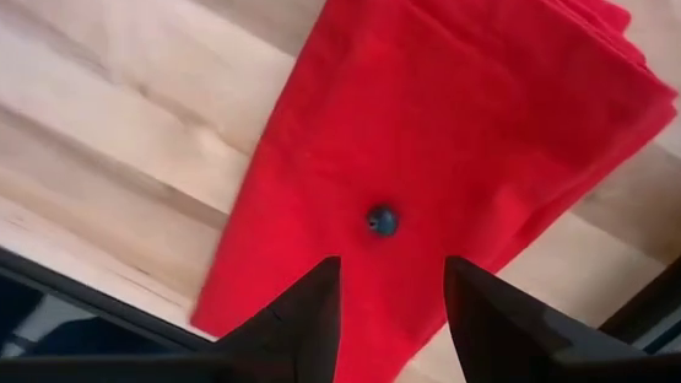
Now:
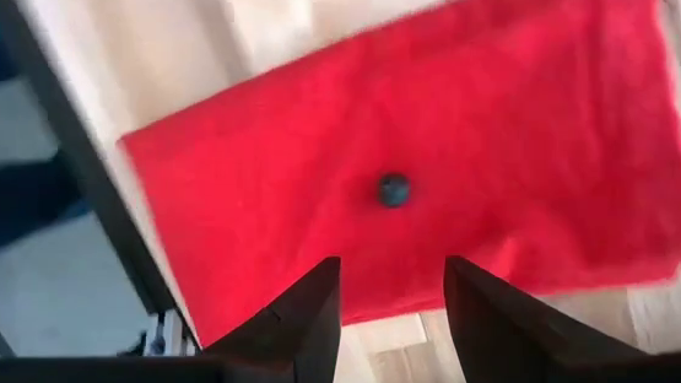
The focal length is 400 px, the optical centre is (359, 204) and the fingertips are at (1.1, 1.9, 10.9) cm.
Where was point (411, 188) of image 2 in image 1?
[396, 214]
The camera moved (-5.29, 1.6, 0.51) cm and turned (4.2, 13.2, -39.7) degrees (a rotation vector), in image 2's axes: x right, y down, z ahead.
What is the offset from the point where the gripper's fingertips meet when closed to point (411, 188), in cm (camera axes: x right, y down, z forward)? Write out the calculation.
Same point in image 1: (396, 214)
Lens distortion: small
Corrected for the turn = (396, 214) rotated by (-4.2, -13.2, 39.7) degrees = (285, 232)
Parallax in x = 285 − 411 = -126 px
Pixels from centre = 285 − 359 = -74 px
Depth = (focal length × move right − pixels from centre × move ahead) ÷ parallax = (400 × (-5.29) − (-74) × 0.51) ÷ (-126) = (-2116 − (-37.74)) ÷ (-126) = -2078.26 ÷ (-126) = 16.5 cm
Right of the camera = (x − centre x) × depth ÷ focal length = (411 − 359) × 16.5 ÷ 400 = 2.1 cm
Down from the camera = (y − centre y) × depth ÷ focal length = (188 − 204) × 16.5 ÷ 400 = -0.7 cm
From the fingertips = (right, down, depth) − fingertips = (2.1, -0.7, 16.5) − (1.1, 1.9, 10.9) = (1.0, -2.6, 5.6) cm
Between the fingers? no
